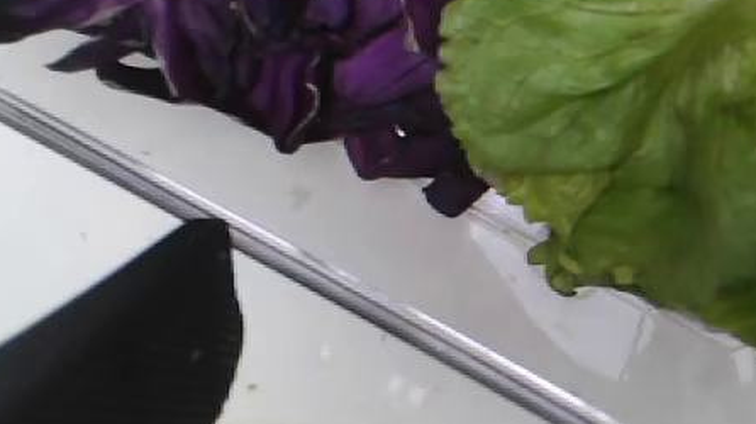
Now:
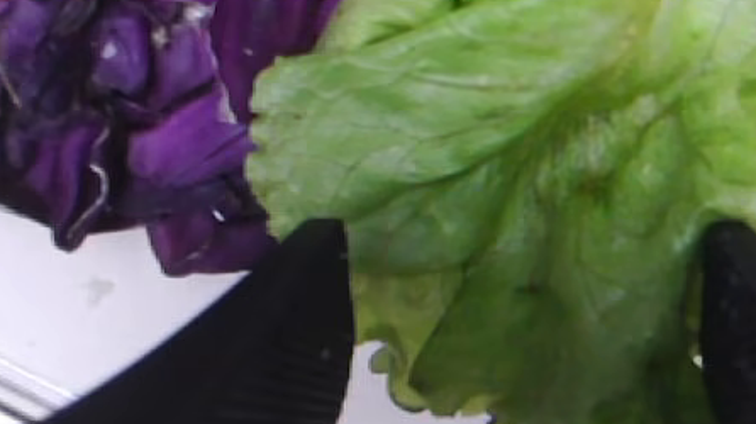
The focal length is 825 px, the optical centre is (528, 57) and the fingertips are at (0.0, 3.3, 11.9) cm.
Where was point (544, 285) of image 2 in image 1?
[681, 186]
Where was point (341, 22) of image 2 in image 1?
out of view
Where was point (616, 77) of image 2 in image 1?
[749, 2]
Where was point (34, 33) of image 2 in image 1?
out of view
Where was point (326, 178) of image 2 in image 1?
[499, 92]
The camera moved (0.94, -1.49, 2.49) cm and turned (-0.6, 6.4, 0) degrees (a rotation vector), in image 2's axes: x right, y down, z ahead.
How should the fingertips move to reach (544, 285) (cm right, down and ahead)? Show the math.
In image 1: (681, 186)
Lens distortion: small
With the camera's turn undone = (681, 186) rotated by (0.6, -6.4, 0) degrees = (587, 175)
Shift in y = 175 − 285 = -110 px
Pixels from centre = 175 − 57 = 118 px
Depth = (focal length × move down − pixels from centre × move ahead) / shift = (825 × (-1.49) − 118 × 2.49) / (-110) = (-1229.25 − 293.82) / (-110) = -1523.07 / (-110) = 13.8 cm
Right of the camera = (x − centre x) × depth / focal length = (544 − 528) × 13.8 / 825 = 0.3 cm
Down from the camera = (y − centre y) × depth / focal length = (285 − 57) × 13.8 / 825 = 3.8 cm
Offset = (right, down, depth) − fingertips = (0.3, 3.8, 13.8) − (0.0, 3.3, 11.9) = (0.3, 0.5, 1.9) cm
Between the fingers? no
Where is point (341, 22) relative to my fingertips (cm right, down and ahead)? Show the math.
In image 1: out of view, so can't triangulate
Depth by eye ≈ 14.1 cm
Right of the camera = (x − centre x) × depth / focal length = (341 − 528) × 14.1 / 825 = -3.2 cm
Down from the camera = (y − centre y) × depth / focal length = (22 − 57) × 14.1 / 825 = -0.6 cm
Offset = (right, down, depth) − fingertips = (-3.2, -0.6, 14.1) − (0.0, 3.3, 11.9) = (-3.2, -3.9, 2.2) cm
Between the fingers? no
